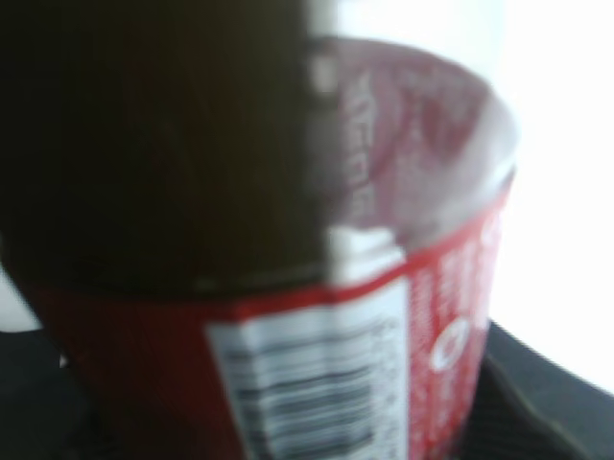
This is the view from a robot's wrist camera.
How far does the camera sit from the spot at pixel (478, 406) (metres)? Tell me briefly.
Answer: 0.075 m or so.
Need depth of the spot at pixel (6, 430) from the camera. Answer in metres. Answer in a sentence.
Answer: I'd estimate 0.060 m.
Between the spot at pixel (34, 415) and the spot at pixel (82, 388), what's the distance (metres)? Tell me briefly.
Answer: Just about 0.008 m.
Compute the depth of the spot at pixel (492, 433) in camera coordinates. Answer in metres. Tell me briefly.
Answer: Roughly 0.070 m from the viewpoint.
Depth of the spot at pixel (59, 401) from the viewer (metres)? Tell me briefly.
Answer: Close to 0.068 m.
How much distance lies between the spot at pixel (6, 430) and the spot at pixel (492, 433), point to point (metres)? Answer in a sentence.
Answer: It comes to 0.066 m.
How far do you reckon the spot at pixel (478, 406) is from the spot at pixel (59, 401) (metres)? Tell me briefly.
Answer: About 0.063 m apart.
